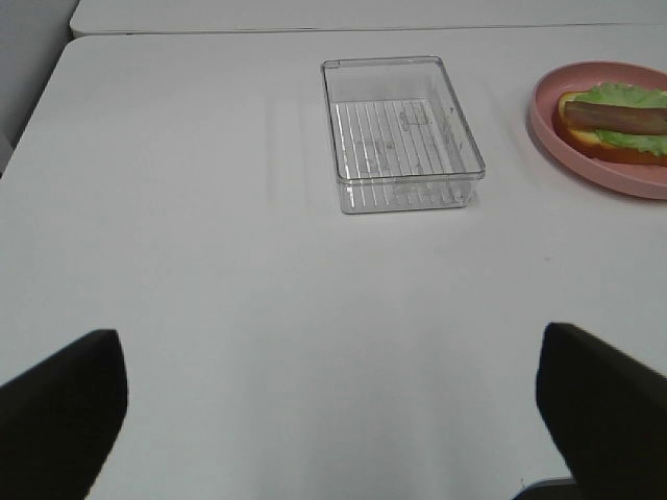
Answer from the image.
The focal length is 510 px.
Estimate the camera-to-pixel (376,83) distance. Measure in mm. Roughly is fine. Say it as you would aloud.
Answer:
Five hundred eighty-six millimetres.
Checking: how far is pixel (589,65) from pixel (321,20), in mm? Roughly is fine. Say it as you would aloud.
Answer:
Three hundred forty-four millimetres.
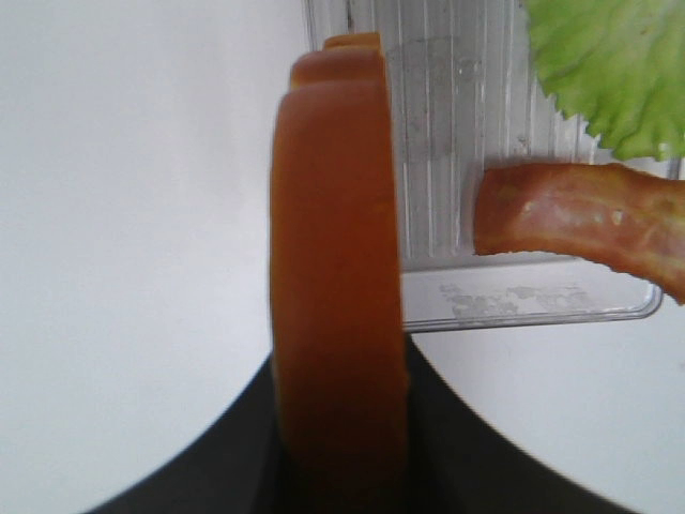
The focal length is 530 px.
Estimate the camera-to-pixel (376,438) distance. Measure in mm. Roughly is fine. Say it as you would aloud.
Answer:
Seventy-two millimetres.
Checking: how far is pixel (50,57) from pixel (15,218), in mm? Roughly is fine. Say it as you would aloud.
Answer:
Eighty millimetres.
